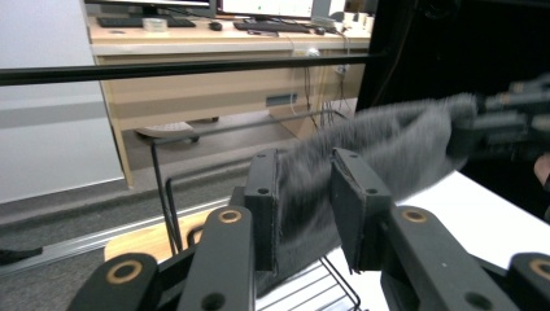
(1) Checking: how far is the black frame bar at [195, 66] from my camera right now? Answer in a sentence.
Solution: The camera sees the black frame bar at [195, 66] at a depth of 39.6 inches.
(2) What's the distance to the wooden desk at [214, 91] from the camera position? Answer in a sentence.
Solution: The depth at the wooden desk at [214, 91] is 57.7 inches.
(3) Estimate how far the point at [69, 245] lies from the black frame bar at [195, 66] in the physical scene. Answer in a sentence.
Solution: The distance from the black frame bar at [195, 66] to the point at [69, 245] is 35.3 inches.
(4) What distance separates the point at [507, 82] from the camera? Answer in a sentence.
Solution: As far as I can tell, the point at [507, 82] is 47.7 inches from the camera.
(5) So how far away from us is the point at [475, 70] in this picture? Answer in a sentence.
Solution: Looking through the camera, the point at [475, 70] is about 51.9 inches away.
